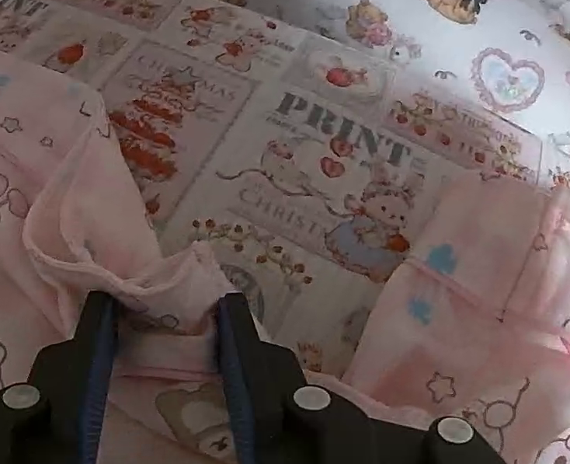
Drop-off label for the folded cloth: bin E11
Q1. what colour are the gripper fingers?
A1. They're black.

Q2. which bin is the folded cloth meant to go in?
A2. It goes in bin E11.

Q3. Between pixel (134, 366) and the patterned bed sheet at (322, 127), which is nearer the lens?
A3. pixel (134, 366)

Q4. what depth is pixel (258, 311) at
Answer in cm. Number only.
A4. 13.9

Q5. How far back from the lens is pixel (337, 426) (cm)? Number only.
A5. 7.6

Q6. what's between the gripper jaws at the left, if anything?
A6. a fold of pink fabric

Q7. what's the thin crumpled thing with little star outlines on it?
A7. a piece of fabric or clothing

